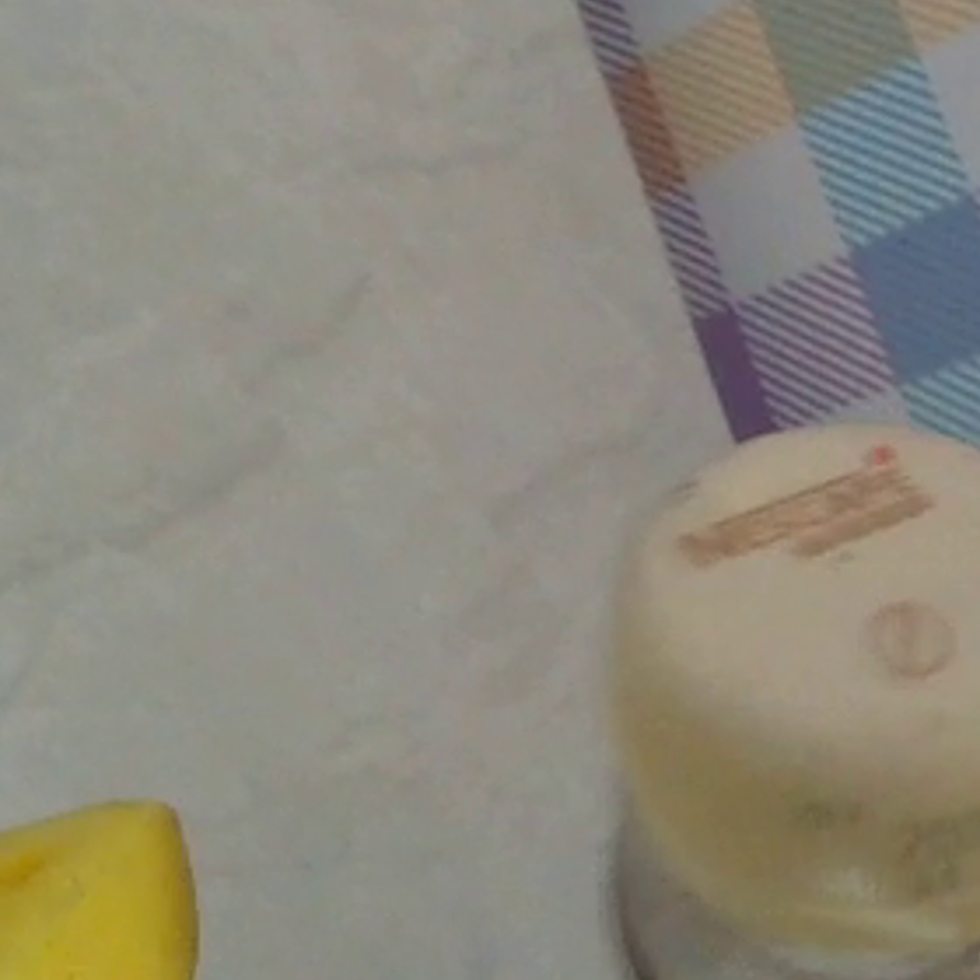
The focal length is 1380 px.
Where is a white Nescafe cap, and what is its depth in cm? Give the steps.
Pixel: (862, 680)
Opposite edges: (866, 428), (866, 953)
Span in pixels = 953 − 428 = 525 px
Real span ≈ 3.3 cm
Distance = focal length × real span / span in pixels = 1380 × 3.3 / 525 = 8.7 cm
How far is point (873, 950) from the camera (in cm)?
8.5
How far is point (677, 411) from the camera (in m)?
0.778
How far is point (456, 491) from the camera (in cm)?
62.8
